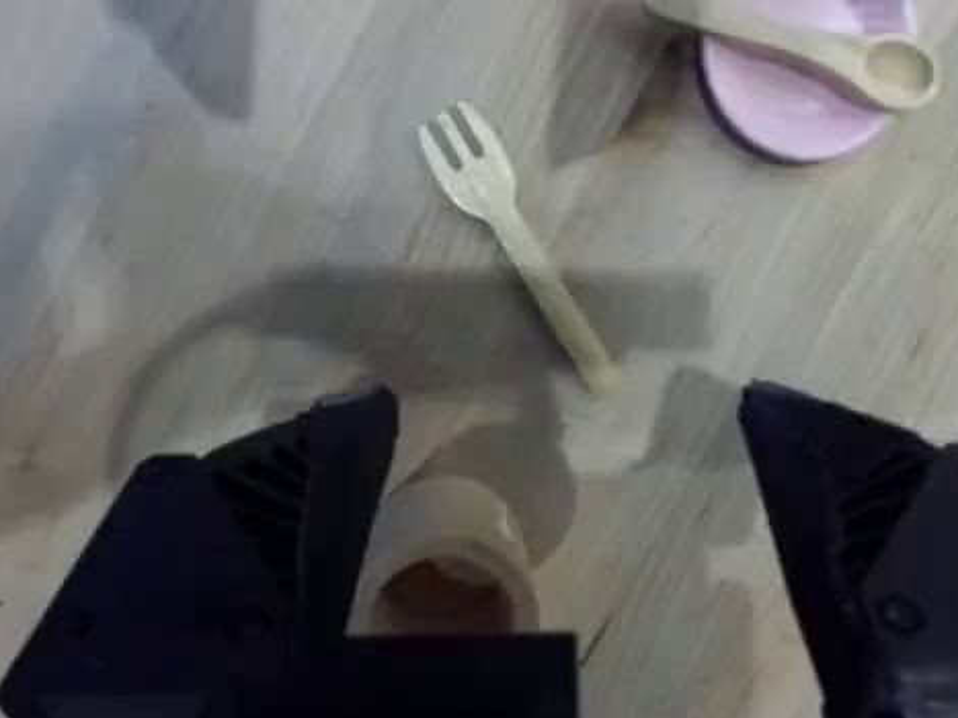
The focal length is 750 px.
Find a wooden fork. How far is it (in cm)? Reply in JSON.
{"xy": [476, 183], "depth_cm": 26.0}
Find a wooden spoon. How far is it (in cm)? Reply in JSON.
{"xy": [881, 64], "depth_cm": 25.9}
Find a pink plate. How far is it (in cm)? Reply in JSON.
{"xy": [786, 113], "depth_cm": 26.4}
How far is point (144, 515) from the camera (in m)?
0.148
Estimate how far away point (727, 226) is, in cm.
27.7
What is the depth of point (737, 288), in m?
0.281
